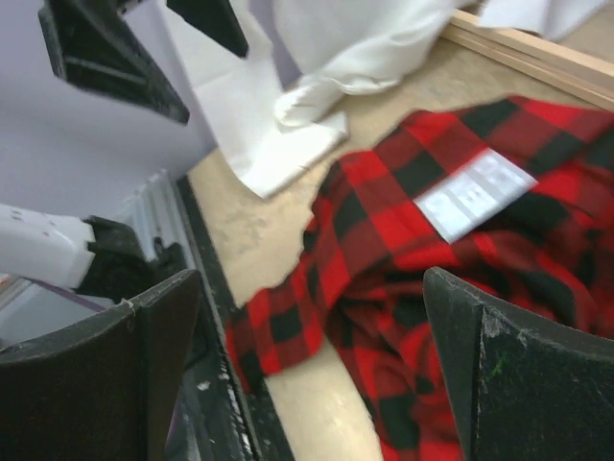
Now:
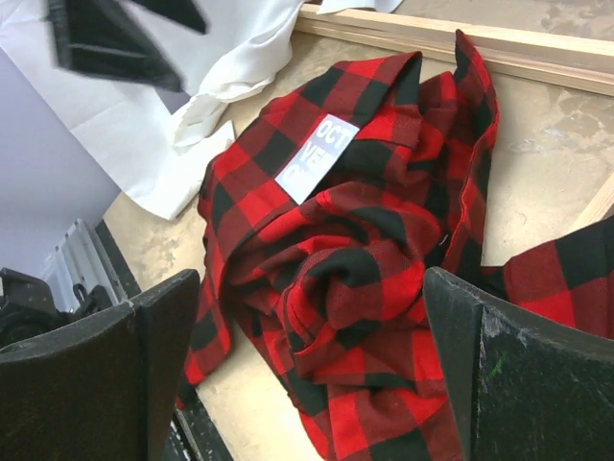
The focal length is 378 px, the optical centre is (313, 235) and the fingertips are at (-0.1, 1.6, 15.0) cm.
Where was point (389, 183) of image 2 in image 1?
[548, 244]
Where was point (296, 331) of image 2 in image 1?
[431, 379]
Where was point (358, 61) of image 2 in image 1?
[541, 102]
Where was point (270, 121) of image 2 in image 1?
[415, 136]
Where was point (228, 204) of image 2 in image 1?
[360, 214]
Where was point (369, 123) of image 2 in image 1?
[550, 177]
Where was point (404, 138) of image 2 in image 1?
[588, 204]
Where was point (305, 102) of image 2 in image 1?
[464, 128]
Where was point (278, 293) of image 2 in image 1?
[398, 323]
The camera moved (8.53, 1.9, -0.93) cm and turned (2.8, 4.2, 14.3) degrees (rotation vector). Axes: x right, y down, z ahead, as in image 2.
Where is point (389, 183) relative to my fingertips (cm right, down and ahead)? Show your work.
Match in image 1: (548, 244)
Lens distortion: small
Corrected for the turn = (548, 244) rotated by (-2.8, -4.2, -14.3) degrees = (509, 209)
Disparity in x = 509 - 389 = 120 px
Pixels from centre = 509 - 313 = 196 px
Depth = (focal length * move right - pixels from centre * move ahead) / disparity = (378 * 8.53 - 196 * (-0.93)) / 120 = (3224.34 - (-182.28)) / 120 = 3406.62 / 120 = 28.4 cm
Right of the camera = (x - centre x) * depth / focal length = (389 - 313) * 28.4 / 378 = 5.7 cm
Down from the camera = (y - centre y) * depth / focal length = (183 - 235) * 28.4 / 378 = -3.9 cm
From the fingertips = (right, down, depth) - fingertips = (5.7, -3.9, 28.4) - (-0.1, 1.6, 15.0) = (5.8, -5.5, 13.4) cm
If I closed now, would that point be between the fingertips? no
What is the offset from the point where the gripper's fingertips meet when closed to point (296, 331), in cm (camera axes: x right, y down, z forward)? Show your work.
Match in image 1: (431, 379)
Lens distortion: small
Corrected for the turn = (431, 379) rotated by (-2.8, -4.2, -14.3) degrees = (437, 366)
Disparity in x = 437 - 296 = 141 px
Pixels from centre = 437 - 313 = 124 px
Depth = (focal length * move right - pixels from centre * move ahead) / disparity = (378 * 8.53 - 124 * (-0.93)) / 141 = (3224.34 - (-115.32)) / 141 = 3339.66 / 141 = 23.7 cm
Right of the camera = (x - centre x) * depth / focal length = (296 - 313) * 23.7 / 378 = -1.1 cm
Down from the camera = (y - centre y) * depth / focal length = (331 - 235) * 23.7 / 378 = 6.0 cm
From the fingertips = (right, down, depth) - fingertips = (-1.1, 6.0, 23.7) - (-0.1, 1.6, 15.0) = (-1.0, 4.4, 8.7) cm
If I closed now, would that point be between the fingertips? no
